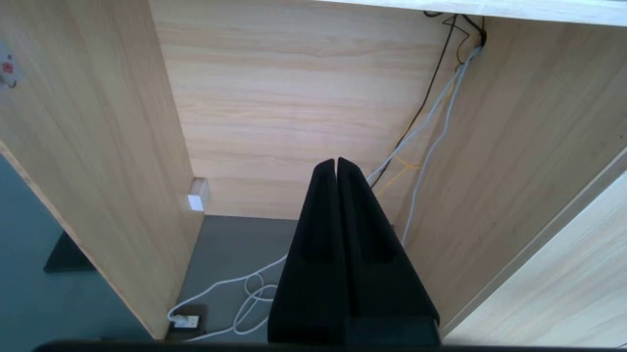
Input: For this image, determine the depth of the spot at pixel x=193, y=261. Give it in cm. Number only.
Output: 107.5
Input: Distance of the spot at pixel x=192, y=256 from the lens (cm)? Number only.
Output: 108.5
Input: What's the distance between the spot at pixel x=59, y=230 and the spot at pixel x=120, y=234 (cm)? Number only.
Output: 60.9
Input: Estimate the distance between the camera and the spot at pixel x=59, y=230. Give it in cm. Number only.
Output: 108.6
Input: Tell me the distance from the viewpoint to the spot at pixel x=422, y=185. Give it in cm. Number only.
Output: 96.2
Input: Tell me the distance between the camera and the spot at pixel x=432, y=157. Give it in cm. Number only.
Output: 90.6
Input: What depth does the camera see the spot at pixel x=120, y=234 at (cm)? Number only.
Output: 67.1
